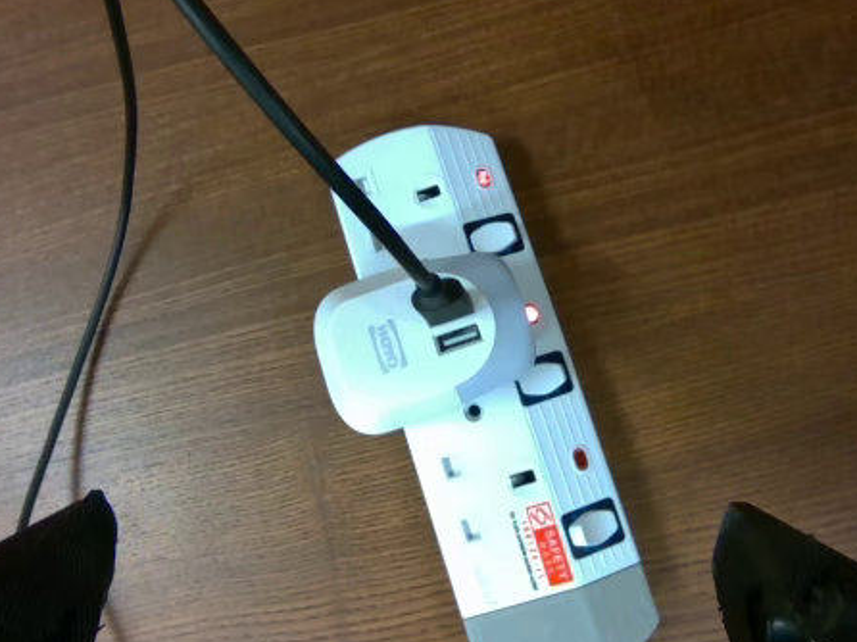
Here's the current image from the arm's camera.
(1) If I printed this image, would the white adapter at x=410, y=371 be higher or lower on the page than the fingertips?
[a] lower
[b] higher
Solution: b
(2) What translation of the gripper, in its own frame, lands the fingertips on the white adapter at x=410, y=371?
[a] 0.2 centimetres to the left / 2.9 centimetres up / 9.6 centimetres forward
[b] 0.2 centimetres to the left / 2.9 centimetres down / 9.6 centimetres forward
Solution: b
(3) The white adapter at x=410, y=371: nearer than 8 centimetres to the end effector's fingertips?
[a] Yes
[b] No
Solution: b
